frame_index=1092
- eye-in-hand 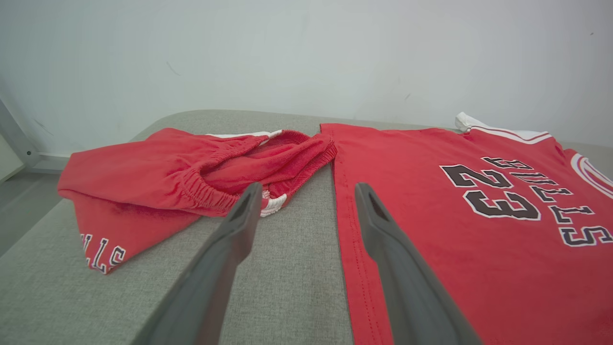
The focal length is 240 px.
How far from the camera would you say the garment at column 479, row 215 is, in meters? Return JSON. {"estimate_m": 0.219}
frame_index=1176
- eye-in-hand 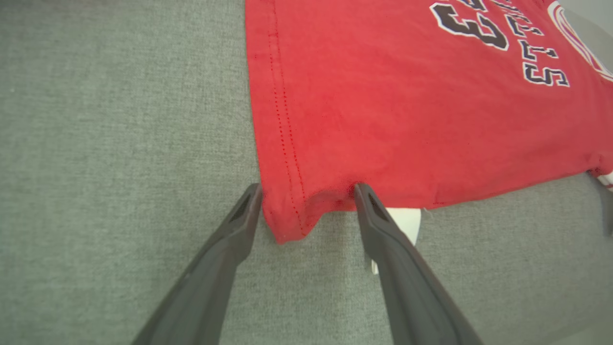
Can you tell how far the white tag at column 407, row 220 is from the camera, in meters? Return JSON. {"estimate_m": 0.120}
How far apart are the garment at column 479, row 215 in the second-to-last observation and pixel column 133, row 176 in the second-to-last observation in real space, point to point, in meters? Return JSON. {"estimate_m": 0.311}
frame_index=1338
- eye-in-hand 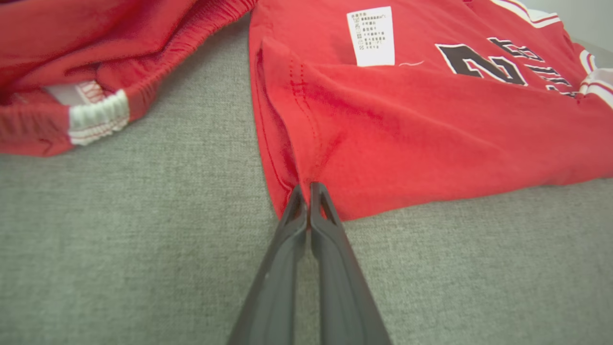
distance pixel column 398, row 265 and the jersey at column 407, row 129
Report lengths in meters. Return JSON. {"estimate_m": 0.071}
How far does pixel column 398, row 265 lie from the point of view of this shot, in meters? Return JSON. {"estimate_m": 0.098}
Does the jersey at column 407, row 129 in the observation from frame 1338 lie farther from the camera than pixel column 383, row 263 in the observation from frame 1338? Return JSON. {"estimate": true}
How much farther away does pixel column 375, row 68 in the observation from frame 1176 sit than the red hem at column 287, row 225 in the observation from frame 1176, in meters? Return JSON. {"estimate_m": 0.036}
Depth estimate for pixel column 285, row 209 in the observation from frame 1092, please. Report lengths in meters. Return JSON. {"estimate_m": 0.219}
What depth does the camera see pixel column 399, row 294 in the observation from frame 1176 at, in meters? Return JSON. {"estimate_m": 0.063}
